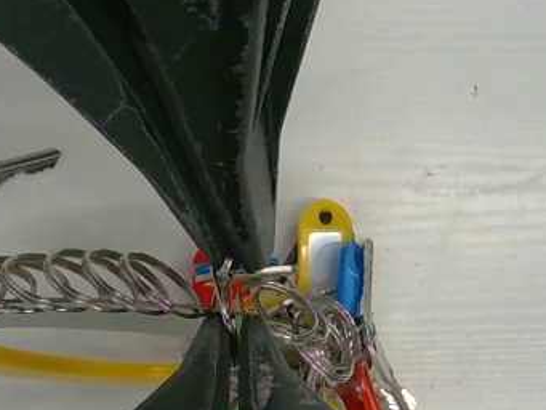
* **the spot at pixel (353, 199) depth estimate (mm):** 247
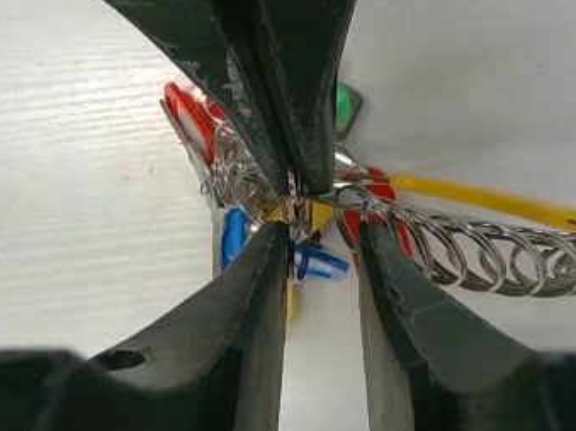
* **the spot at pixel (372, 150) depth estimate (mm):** 256
